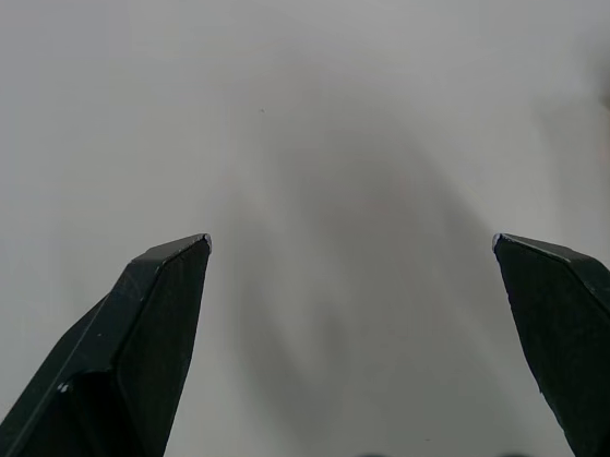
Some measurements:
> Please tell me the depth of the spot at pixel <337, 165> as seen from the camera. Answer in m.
About 0.171m.
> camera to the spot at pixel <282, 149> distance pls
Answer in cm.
Depth: 17.9cm.
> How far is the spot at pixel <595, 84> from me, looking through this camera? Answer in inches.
6.2in, roughly.
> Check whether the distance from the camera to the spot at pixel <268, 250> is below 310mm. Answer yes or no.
Yes.
